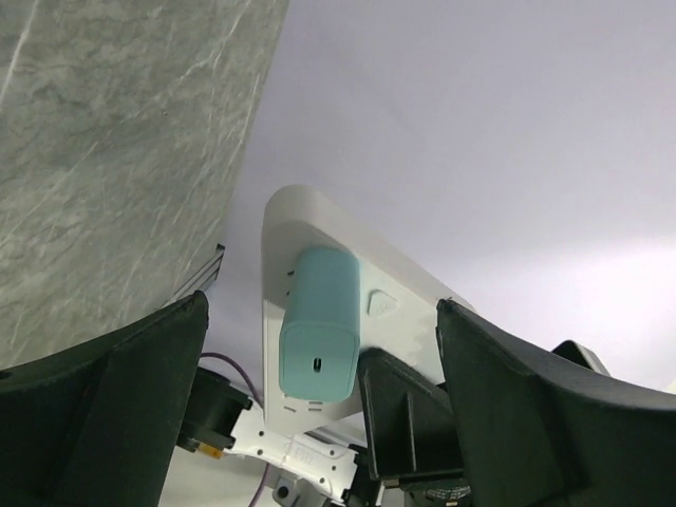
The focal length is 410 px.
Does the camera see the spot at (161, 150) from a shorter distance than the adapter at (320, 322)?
No.

